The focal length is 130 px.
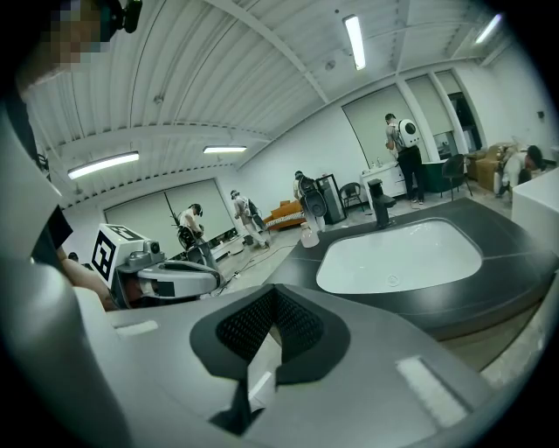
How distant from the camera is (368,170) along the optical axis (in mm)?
2576

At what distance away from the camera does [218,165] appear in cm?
420.1

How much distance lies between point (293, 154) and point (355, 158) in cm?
162.3

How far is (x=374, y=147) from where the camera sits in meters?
2.451

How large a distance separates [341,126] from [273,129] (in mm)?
1824

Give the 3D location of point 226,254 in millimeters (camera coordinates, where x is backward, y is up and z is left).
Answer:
(-3730, -1004, 1548)

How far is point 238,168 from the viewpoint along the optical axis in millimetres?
4629

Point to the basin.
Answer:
[402, 256]

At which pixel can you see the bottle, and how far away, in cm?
(310, 235), 55.9 cm

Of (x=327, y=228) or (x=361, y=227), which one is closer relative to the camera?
(x=361, y=227)

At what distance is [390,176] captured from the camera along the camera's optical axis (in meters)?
2.099

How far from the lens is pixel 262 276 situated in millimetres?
1933

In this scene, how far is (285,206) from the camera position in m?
4.034

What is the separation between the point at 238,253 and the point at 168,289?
3688 millimetres

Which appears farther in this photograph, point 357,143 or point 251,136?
point 251,136

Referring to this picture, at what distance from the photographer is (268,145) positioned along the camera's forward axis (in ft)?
12.409

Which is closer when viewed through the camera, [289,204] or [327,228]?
[327,228]

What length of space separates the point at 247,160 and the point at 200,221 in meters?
2.550

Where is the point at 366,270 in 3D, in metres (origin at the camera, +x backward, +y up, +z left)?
(-0.311, -0.138, -0.241)
